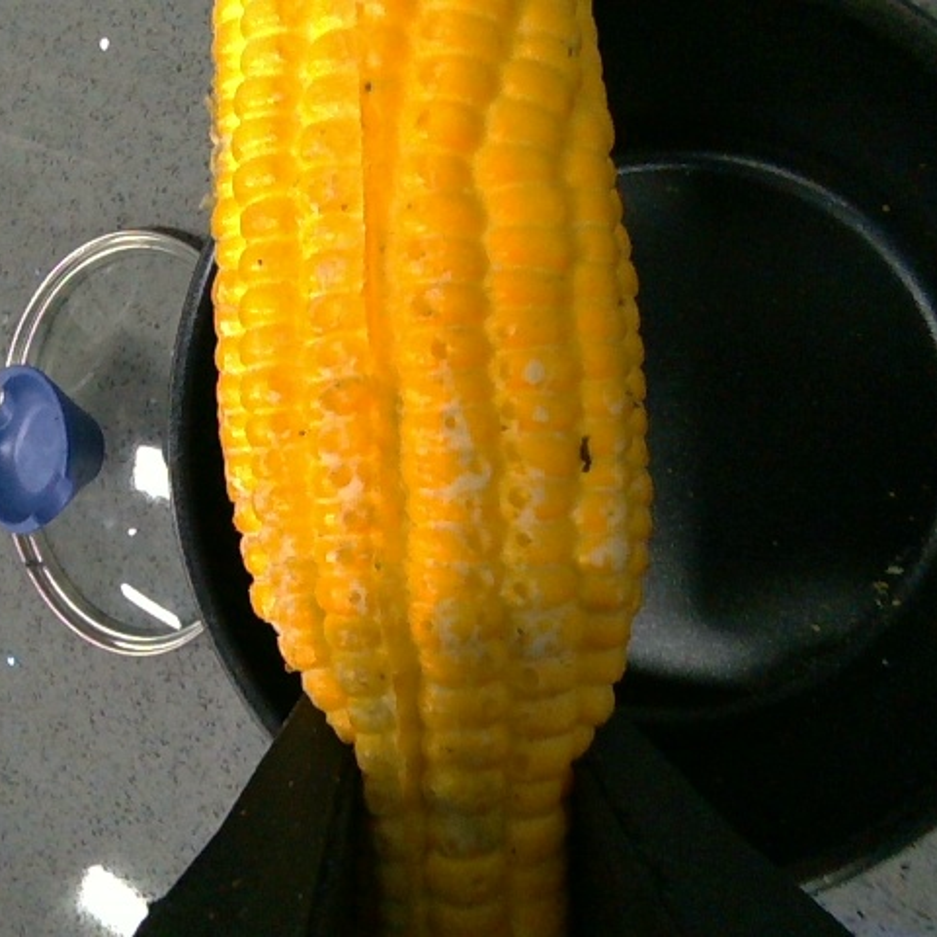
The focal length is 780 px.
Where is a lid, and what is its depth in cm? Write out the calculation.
Position in the image: (98, 323)
Opposite edges: (103, 237), (105, 647)
Size in pixels = sqrt((105 - 103)^2 + (647 - 237)^2) = 410 px
True size: about 16.6 cm
Depth = focal length * true size / size in pixels = 780 * 16.6 / 410 = 31.6 cm
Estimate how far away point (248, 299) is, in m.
0.076
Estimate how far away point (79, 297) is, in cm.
32.5
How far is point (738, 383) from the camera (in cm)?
19.1
